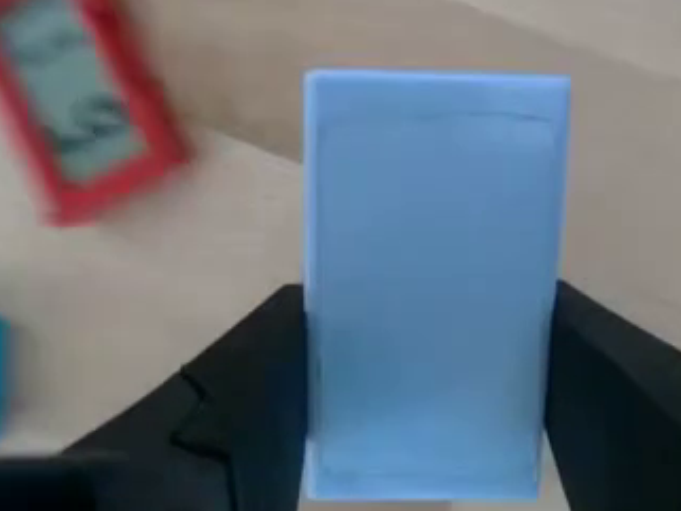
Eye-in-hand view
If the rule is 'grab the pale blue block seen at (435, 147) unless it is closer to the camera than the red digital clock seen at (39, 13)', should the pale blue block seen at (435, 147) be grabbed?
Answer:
no
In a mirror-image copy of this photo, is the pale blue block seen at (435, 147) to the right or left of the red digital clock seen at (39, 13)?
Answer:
left
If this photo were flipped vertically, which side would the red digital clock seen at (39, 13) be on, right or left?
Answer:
left
